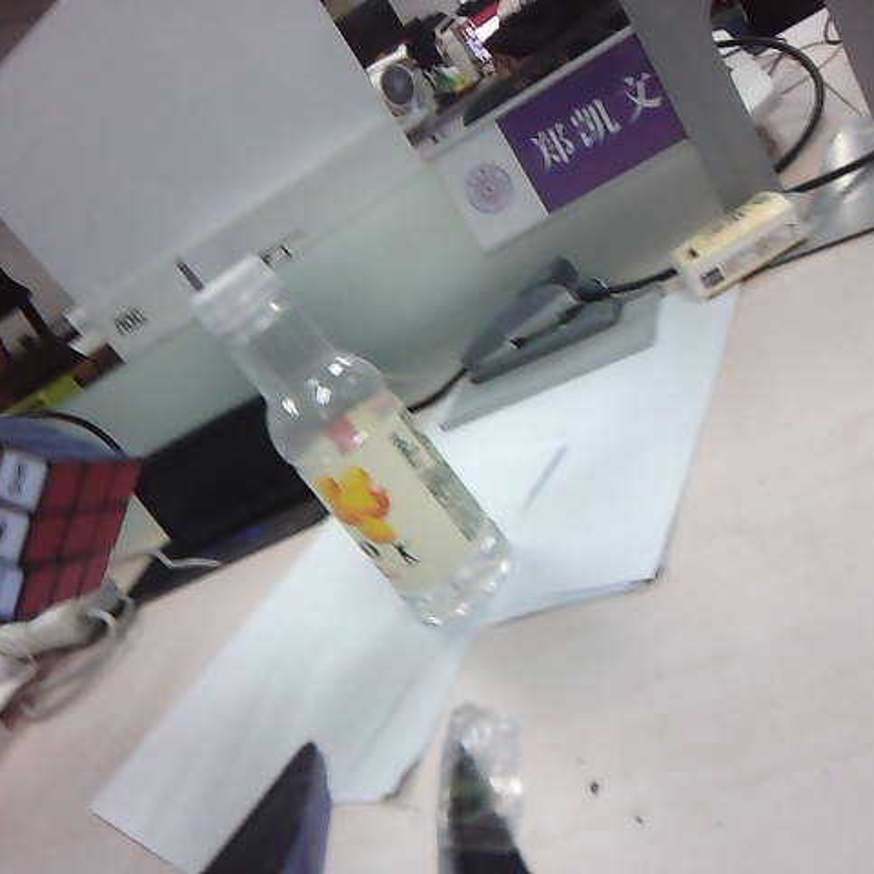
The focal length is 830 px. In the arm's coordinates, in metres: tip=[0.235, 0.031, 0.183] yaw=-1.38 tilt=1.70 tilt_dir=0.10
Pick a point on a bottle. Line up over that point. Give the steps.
Bottle: pixel (354, 445)
Where the gripper would land: below the picture
Error right in the picture ≈ -0.083 m
Error up in the picture ≈ 0.284 m
Picture right, in the arm's axes = (cos(yaw), sin(yaw)) = (cos(-1.38), sin(-1.38)) = (0.190, -0.982)
Picture up, in the arm's axes = (-sin(yaw), cos(yaw)) = (0.982, 0.190)
Move = error right × picture right + error up × picture up = -0.083 × (0.190, -0.982) + 0.284 × (0.982, 0.190) = (0.263, 0.135) m
New position = tip + move = (0.235, 0.031) + (0.263, 0.135) = (0.498, 0.166) m
Distance to move = √(0.263² + 0.135²) = 0.296 m
Already lined up (within 0.02 m)? 0.296 ≥ 0.02, so no
